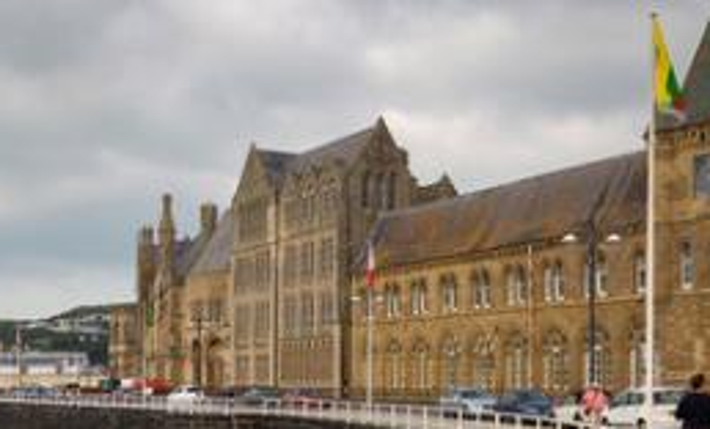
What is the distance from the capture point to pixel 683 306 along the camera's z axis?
46503 millimetres

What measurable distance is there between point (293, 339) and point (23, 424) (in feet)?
83.7

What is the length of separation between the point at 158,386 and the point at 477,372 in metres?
20.1

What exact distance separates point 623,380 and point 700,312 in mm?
5663

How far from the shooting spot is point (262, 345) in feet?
252

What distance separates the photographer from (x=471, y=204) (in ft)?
212

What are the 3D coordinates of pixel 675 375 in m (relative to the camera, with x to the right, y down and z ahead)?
(11.43, 5.86, 45.41)

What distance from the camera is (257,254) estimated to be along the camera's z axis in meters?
79.8

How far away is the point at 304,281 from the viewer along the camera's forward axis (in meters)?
73.6

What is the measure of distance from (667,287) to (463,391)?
8.48 meters

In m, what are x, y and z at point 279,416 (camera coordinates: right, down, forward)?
(-1.84, 4.93, 29.29)

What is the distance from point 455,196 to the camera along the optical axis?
69154 mm

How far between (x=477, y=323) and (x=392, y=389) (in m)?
7.01

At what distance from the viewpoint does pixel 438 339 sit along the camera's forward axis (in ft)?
203

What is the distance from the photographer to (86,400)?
162ft

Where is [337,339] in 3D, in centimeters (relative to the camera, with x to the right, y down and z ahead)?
(-104, 713, 6896)

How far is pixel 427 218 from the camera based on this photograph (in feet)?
222

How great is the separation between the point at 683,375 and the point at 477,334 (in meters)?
15.2
